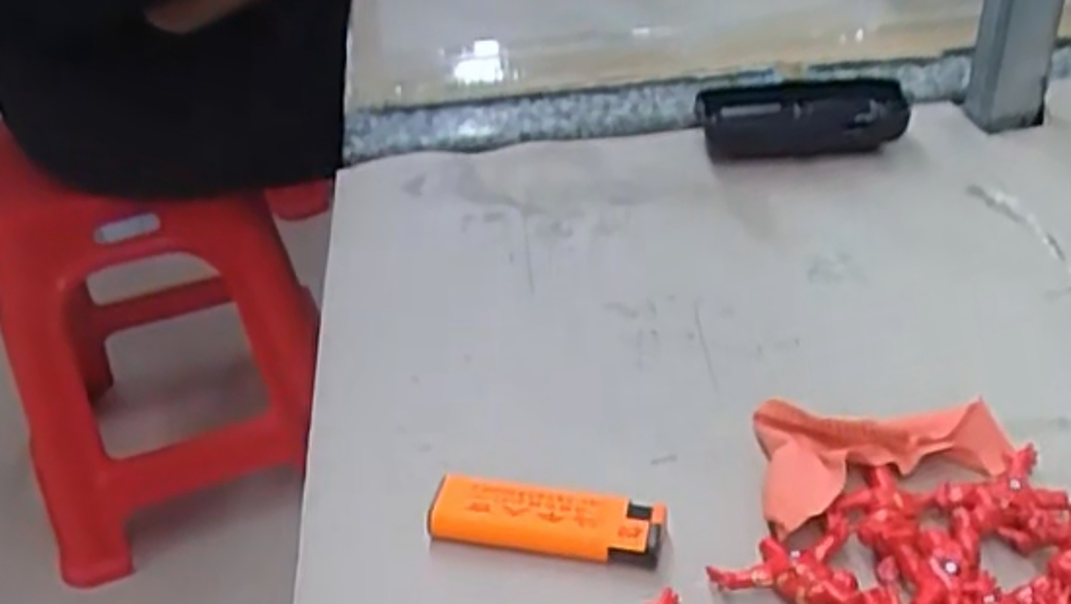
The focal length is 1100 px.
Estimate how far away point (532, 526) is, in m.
0.375
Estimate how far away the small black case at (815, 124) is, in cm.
60.7
